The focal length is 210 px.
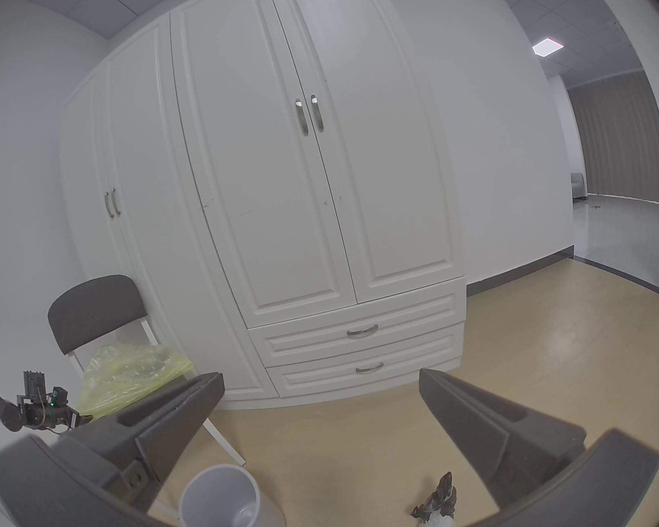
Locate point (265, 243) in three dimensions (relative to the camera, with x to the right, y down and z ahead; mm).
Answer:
(-194, -63, 629)

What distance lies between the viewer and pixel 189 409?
0.058m

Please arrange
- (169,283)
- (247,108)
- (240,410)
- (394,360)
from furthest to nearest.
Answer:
(240,410)
(394,360)
(169,283)
(247,108)

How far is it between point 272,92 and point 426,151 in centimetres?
49.2

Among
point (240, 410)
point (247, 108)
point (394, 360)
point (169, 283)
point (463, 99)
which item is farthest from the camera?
point (463, 99)

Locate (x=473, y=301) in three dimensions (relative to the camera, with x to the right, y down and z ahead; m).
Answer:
(0.964, 0.243, 1.247)

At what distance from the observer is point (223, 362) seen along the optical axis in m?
0.744

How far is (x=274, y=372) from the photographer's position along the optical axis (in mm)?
757

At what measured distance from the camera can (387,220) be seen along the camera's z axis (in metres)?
0.626

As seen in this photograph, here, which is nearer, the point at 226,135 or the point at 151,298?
the point at 226,135

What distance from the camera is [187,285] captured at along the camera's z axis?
654mm

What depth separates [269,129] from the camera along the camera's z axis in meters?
0.544

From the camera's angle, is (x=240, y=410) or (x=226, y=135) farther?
(x=240, y=410)

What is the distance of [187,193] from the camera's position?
575 mm

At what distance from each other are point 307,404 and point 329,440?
21.4cm

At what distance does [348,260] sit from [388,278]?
147 millimetres

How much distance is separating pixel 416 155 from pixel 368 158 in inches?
5.87

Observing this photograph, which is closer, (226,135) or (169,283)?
(226,135)

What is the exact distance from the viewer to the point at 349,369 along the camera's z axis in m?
0.762

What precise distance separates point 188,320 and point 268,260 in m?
0.416

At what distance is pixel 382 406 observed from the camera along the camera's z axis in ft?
2.413

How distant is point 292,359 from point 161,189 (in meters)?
0.763

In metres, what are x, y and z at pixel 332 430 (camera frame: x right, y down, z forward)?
(0.019, 0.636, 0.675)
